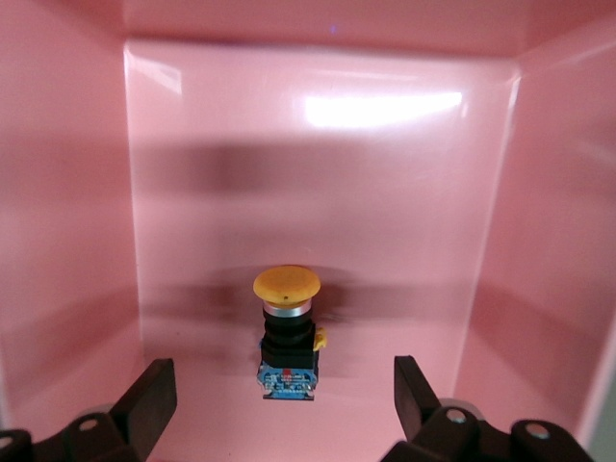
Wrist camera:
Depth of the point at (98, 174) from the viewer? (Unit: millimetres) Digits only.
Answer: 204
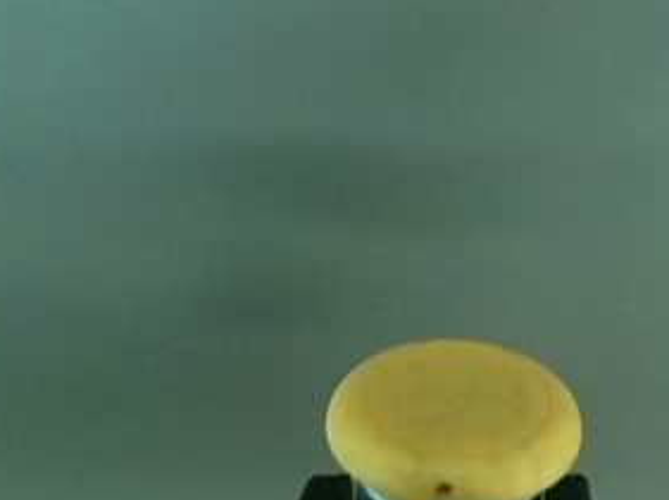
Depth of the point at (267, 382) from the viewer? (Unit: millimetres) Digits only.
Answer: 434
